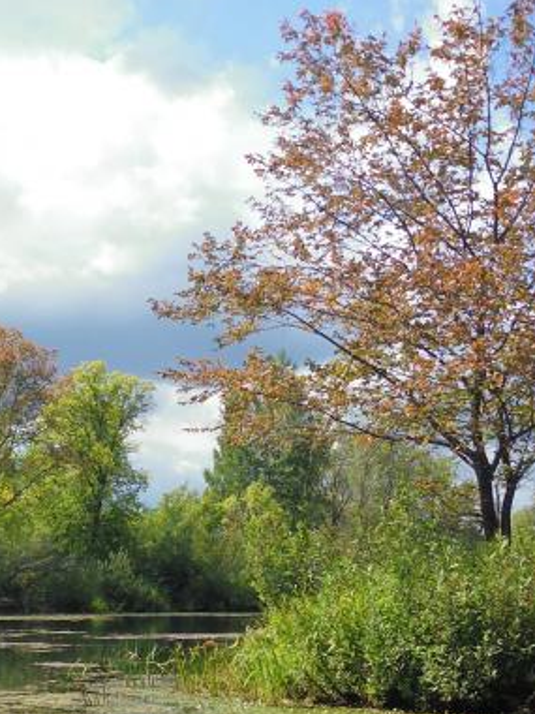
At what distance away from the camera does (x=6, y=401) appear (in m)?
39.3

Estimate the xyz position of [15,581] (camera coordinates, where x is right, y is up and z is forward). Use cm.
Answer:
(-853, -759, 3268)

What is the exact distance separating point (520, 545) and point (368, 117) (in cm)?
545

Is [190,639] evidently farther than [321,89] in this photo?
Yes

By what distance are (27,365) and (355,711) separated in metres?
31.4

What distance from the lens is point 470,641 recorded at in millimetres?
9463

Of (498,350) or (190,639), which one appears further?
(190,639)

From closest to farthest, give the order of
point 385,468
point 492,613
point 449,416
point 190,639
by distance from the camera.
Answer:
point 492,613 < point 449,416 < point 190,639 < point 385,468

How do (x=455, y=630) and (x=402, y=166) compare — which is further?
(x=402, y=166)

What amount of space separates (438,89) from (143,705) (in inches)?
313

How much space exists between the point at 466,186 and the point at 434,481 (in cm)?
359

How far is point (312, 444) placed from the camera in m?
12.6

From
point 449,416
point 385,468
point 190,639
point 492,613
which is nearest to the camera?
point 492,613

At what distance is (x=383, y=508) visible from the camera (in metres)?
13.4

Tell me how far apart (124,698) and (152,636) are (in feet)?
38.1

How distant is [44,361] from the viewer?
130 feet

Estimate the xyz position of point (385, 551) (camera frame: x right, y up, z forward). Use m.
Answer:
(1.38, -2.28, 11.48)

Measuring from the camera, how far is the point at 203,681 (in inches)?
471

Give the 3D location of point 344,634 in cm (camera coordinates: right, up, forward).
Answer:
(81, -289, 1014)

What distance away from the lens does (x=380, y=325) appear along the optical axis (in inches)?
451

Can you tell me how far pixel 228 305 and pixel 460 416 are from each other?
3090 millimetres

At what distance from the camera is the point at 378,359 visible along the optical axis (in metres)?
11.9

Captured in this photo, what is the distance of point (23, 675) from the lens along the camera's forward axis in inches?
509
